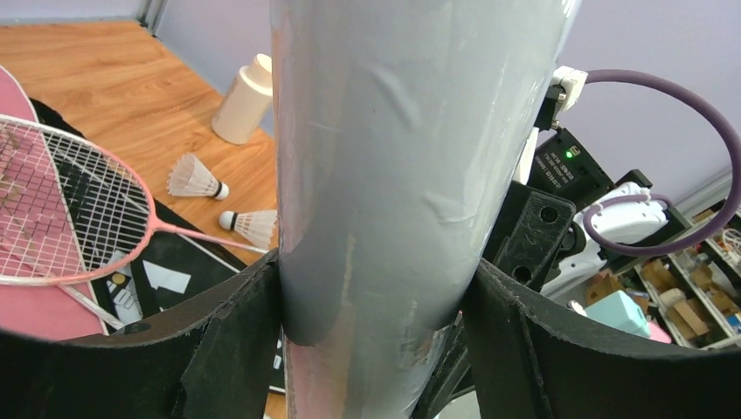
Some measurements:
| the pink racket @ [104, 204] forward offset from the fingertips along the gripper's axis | 18.8cm |
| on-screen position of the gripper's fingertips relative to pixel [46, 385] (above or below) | Above |
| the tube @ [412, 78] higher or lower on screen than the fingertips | Higher |
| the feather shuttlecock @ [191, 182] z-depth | 51.2cm |
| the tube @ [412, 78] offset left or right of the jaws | Right 0.8cm |
